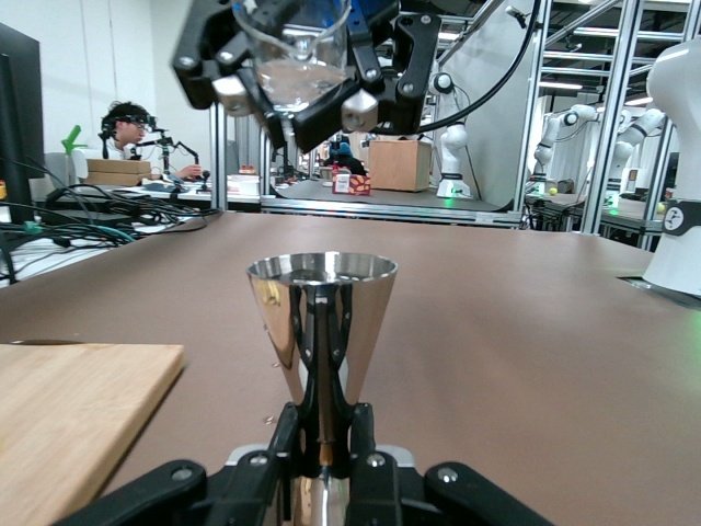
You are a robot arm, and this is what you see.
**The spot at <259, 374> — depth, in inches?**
14.0

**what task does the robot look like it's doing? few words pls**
Probably pouring or measuring a drink

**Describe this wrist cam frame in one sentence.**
A black gripper holds a shiny metal jigger over a brown table while another gripper holds a clear glass container above it, with a wooden board to the left and a lab with white robot arms behind.

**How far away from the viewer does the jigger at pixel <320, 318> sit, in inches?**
4.5

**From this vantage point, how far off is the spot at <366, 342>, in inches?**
4.9

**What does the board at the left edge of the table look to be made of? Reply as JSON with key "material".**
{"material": "wood"}

